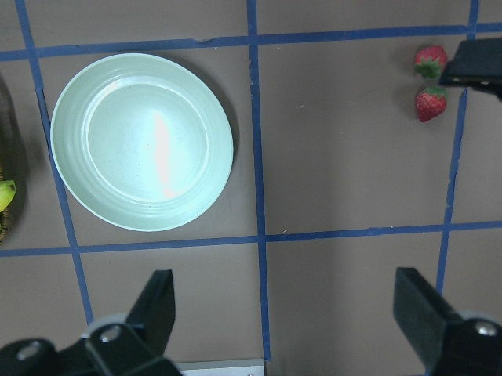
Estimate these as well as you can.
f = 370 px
**Question:** Left or right: which way must the jaws travel to line up with the strawberry located at (431, 99)? Tell me briefly.
**Answer:** Compared with the jaws, the strawberry located at (431, 99) is off to the right.

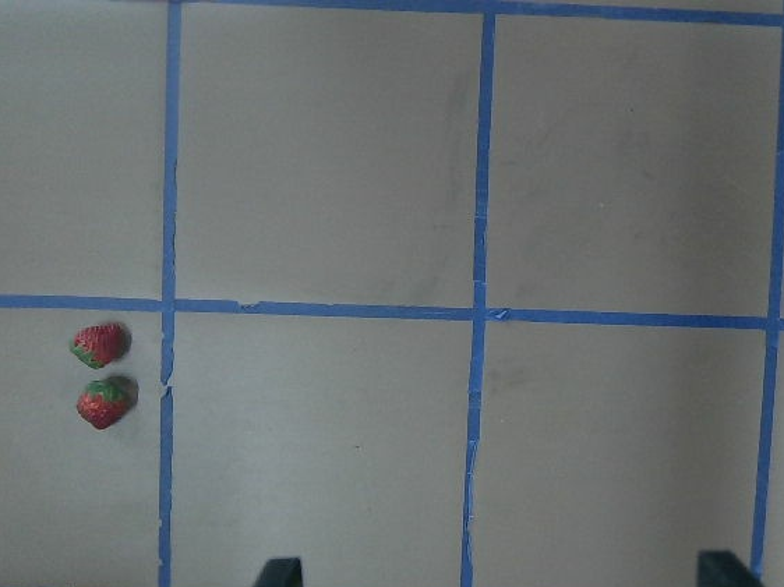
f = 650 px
**Question:** Left or right: which way must the jaws travel to line up with the strawberry located at (96, 345)? Tell me briefly.
**Answer:** Compared with the jaws, the strawberry located at (96, 345) is off to the left.

